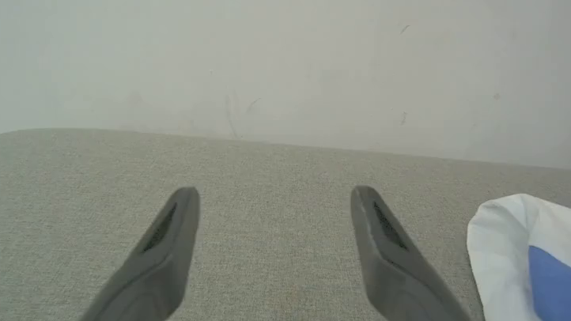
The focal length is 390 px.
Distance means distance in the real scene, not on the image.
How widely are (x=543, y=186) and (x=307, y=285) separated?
0.869ft

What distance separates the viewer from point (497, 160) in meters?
0.62

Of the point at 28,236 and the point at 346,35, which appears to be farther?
the point at 346,35

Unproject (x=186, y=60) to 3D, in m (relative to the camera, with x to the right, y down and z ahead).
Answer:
(-0.145, -0.145, 0.562)

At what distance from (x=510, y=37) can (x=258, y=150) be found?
38.4 cm

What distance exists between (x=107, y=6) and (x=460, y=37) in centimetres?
48.7

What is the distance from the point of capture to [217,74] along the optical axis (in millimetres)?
571

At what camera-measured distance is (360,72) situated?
21.91 inches

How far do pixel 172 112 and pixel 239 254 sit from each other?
390mm

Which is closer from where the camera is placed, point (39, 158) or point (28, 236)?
point (28, 236)

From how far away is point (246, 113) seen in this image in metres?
0.60

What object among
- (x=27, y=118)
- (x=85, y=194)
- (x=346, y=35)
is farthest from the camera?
(x=27, y=118)

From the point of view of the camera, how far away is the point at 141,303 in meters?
0.07

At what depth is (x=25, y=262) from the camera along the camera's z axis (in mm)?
262

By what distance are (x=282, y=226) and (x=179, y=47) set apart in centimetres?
35.9

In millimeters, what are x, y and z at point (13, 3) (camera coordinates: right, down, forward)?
(-382, -220, 529)

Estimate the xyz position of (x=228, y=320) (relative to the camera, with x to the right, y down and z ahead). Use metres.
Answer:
(-0.033, 0.093, 0.229)

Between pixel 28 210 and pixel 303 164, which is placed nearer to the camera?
pixel 28 210

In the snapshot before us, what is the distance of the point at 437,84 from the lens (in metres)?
0.56

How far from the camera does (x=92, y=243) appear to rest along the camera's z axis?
0.28 m

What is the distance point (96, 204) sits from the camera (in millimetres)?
325

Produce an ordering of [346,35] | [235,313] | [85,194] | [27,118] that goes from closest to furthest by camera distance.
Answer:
1. [235,313]
2. [85,194]
3. [346,35]
4. [27,118]

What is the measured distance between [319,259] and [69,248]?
175 mm
